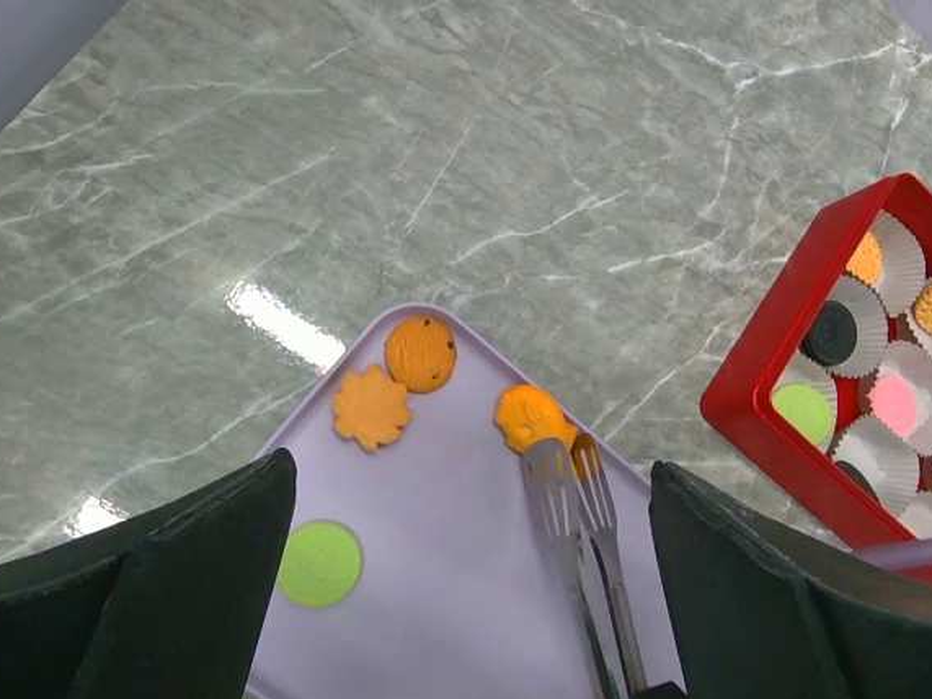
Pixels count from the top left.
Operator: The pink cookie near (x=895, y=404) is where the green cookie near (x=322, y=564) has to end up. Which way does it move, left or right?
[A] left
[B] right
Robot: B
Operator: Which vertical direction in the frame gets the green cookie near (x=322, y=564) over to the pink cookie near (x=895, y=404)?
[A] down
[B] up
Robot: B
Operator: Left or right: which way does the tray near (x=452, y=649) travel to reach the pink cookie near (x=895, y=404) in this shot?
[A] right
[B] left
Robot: A
